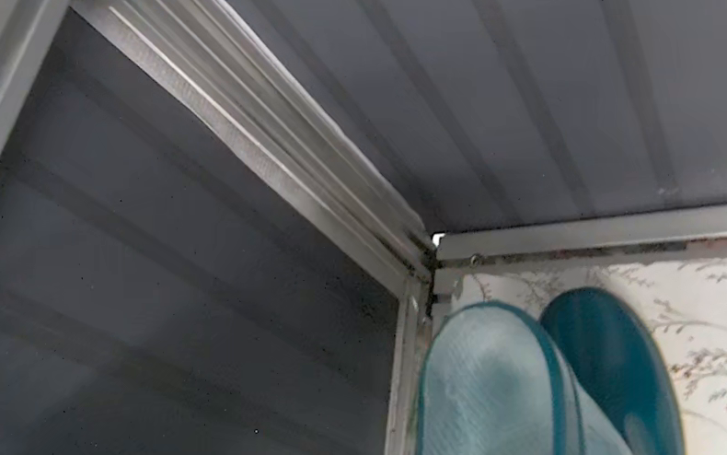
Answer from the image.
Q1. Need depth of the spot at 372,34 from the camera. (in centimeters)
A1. 36.1 cm

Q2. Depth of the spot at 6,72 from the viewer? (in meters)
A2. 0.253 m

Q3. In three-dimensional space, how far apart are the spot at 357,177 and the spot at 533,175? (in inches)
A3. 5.0 in

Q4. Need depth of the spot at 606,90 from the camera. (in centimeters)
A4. 37.8 cm

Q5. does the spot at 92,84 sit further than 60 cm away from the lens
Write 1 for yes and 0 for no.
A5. 0

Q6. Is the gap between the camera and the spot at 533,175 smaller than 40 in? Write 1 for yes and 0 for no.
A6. 1

